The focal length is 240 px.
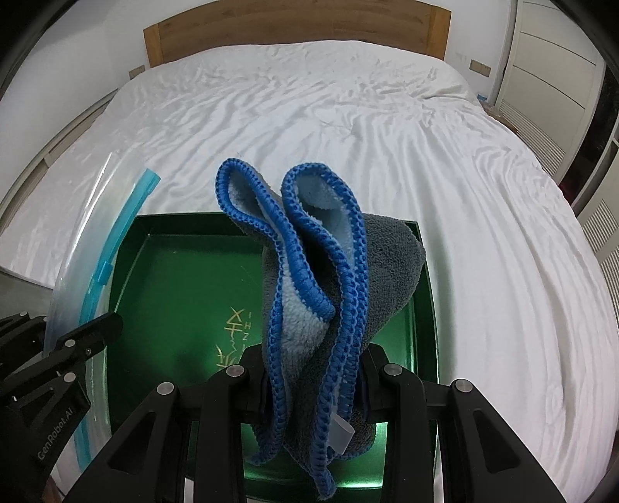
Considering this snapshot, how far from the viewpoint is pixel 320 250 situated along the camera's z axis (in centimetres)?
7.9

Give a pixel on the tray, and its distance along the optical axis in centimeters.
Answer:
(128, 248), 20.1 centimeters

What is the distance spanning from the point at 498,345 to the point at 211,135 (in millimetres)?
465

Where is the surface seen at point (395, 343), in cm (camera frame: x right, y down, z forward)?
(6.1, 5.9, 16.4)

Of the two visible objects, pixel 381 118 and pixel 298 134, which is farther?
pixel 381 118

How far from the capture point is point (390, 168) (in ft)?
0.885

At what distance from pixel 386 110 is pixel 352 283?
1.622 ft

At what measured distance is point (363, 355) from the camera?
0.088 metres

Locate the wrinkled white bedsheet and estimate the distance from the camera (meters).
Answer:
(484, 194), 0.246 meters

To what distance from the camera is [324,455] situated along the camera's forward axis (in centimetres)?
6.1

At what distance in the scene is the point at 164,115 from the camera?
0.434 m

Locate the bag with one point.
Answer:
(77, 271)

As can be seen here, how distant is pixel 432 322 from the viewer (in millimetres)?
145

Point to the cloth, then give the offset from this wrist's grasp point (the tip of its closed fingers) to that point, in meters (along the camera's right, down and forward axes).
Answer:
(387, 263), offset (0.027, -0.037, -0.040)

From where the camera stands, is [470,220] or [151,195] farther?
[151,195]

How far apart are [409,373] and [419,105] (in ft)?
2.135

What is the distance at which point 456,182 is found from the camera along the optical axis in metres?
0.246

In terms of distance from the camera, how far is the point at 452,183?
245mm

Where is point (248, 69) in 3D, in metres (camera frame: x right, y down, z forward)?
(-0.236, -0.713, 0.632)

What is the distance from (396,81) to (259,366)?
819 millimetres

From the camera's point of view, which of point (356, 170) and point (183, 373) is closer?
point (183, 373)
